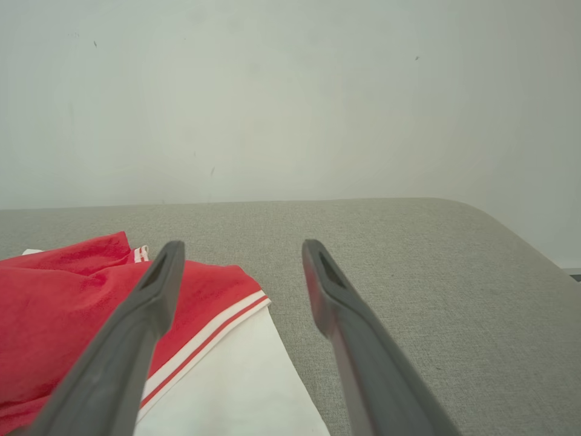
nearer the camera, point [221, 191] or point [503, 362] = point [503, 362]
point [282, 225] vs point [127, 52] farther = point [127, 52]
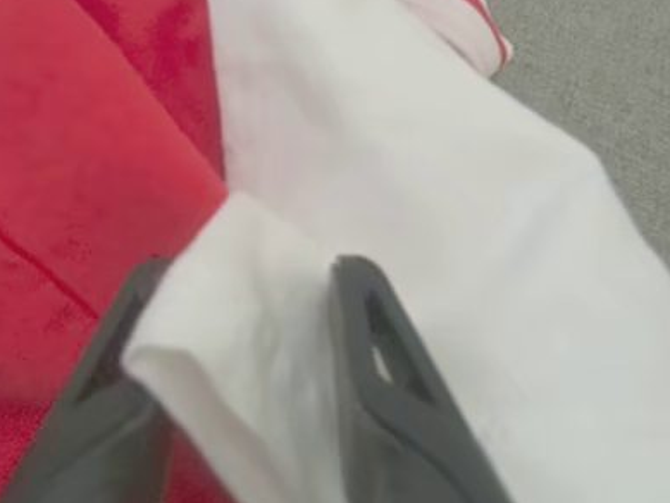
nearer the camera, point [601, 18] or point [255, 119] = point [255, 119]
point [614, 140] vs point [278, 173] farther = point [614, 140]
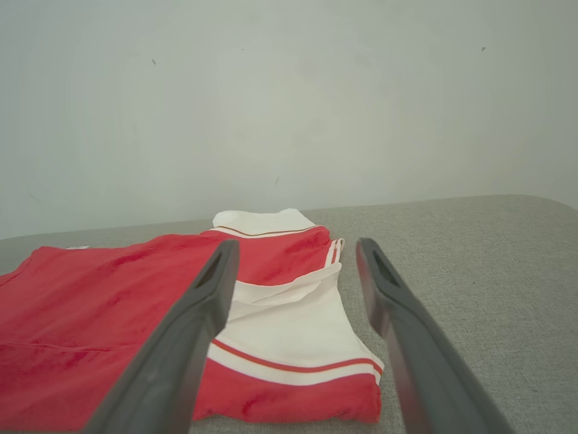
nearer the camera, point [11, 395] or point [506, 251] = point [11, 395]
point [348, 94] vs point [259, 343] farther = point [348, 94]
